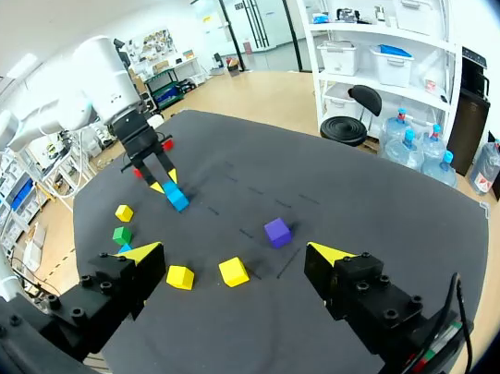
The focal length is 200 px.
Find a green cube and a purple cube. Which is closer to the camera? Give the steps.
Green cube: pixel (121, 236), depth: about 34.9 cm
Purple cube: pixel (277, 232), depth: about 27.2 cm
Comparison: 27.2 < 34.9
Closer: purple cube
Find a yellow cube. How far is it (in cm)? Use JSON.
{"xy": [234, 275], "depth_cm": 24.0}
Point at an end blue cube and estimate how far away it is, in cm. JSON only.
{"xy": [176, 198], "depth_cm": 39.0}
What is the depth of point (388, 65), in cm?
82.3
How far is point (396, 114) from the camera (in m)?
1.32
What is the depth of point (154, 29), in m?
3.29
